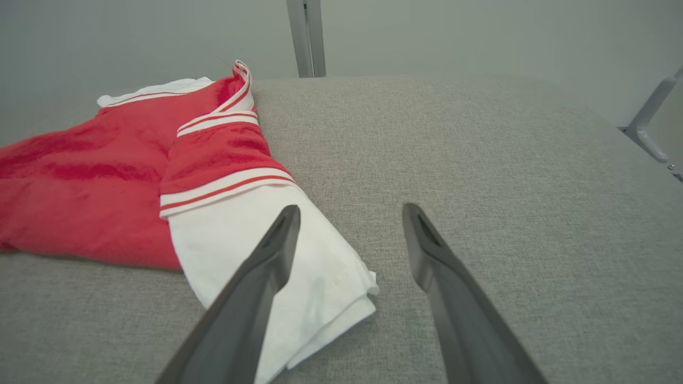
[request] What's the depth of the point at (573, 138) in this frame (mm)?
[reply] 260 mm
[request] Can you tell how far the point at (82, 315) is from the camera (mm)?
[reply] 153 mm
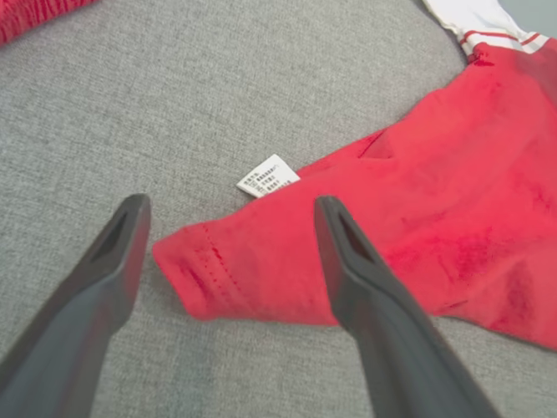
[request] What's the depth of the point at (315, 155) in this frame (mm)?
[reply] 194 mm
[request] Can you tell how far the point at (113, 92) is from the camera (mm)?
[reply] 155 mm
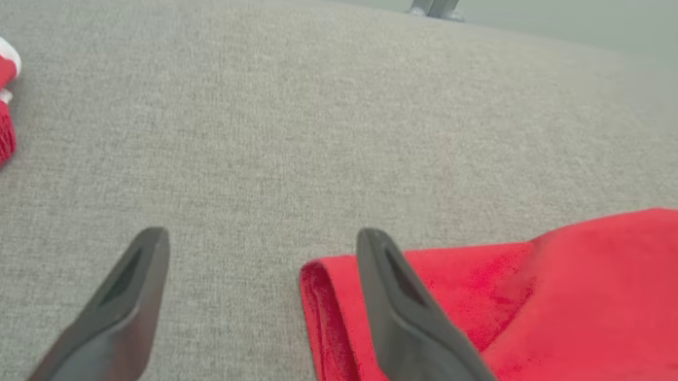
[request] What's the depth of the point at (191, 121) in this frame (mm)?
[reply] 231 mm
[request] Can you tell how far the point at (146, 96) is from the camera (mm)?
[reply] 235 mm
